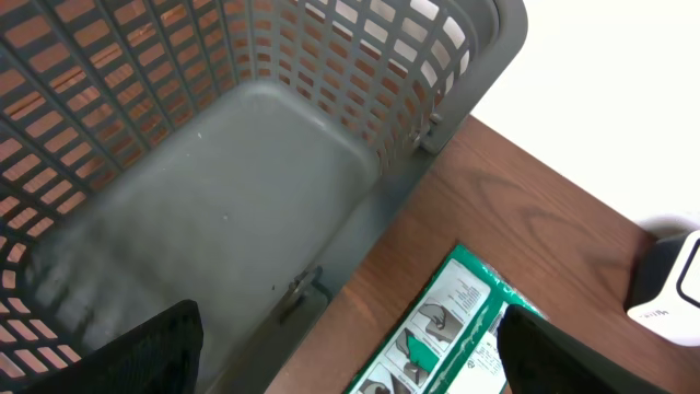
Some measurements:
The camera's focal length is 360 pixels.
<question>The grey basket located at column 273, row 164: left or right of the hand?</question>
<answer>left</answer>
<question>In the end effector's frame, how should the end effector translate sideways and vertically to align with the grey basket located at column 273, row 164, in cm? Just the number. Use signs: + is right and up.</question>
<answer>-10.3, -9.3</answer>
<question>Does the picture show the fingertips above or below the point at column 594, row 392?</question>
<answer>above</answer>
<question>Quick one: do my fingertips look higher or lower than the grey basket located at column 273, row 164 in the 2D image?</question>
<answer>lower</answer>
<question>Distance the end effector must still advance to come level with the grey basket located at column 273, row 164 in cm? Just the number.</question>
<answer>36.4</answer>
